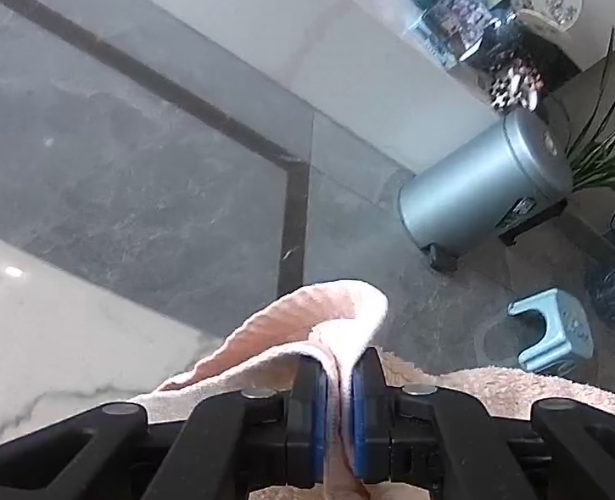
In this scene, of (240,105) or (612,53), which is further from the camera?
(612,53)

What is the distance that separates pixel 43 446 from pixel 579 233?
2449 mm

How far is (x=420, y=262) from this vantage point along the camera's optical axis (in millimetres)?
1561

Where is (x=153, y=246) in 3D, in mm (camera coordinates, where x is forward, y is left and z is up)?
(1050, 258, 4)

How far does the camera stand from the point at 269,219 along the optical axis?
1272mm

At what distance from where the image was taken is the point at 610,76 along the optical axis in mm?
1669

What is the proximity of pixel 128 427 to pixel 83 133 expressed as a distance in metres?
1.045

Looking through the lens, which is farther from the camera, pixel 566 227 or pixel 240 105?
pixel 566 227

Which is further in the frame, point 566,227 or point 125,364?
point 566,227

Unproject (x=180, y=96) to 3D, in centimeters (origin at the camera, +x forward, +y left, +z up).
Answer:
(124.6, 26.0, 30.8)

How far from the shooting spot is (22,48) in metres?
1.018

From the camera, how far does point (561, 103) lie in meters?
1.748

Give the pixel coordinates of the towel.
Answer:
[321, 317]

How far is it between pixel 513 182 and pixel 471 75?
0.329 m

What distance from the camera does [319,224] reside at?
1.366m

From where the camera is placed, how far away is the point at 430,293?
1536 millimetres

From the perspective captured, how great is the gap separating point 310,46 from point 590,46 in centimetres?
82.8

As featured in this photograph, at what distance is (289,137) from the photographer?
4.684 ft
